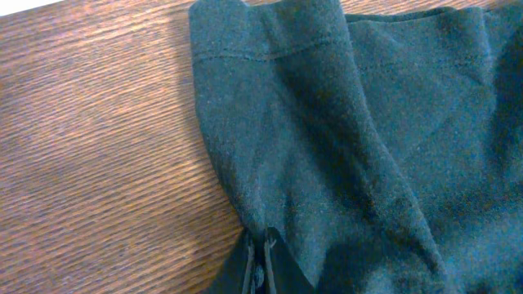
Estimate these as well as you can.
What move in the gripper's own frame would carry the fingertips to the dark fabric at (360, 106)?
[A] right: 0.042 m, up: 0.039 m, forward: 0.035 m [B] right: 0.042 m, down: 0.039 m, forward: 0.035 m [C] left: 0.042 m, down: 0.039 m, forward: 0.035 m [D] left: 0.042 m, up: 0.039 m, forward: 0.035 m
A
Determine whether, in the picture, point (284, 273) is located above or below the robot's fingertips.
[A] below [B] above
A
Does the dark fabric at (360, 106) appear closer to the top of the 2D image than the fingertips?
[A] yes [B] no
A
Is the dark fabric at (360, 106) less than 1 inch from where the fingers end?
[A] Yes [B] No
B
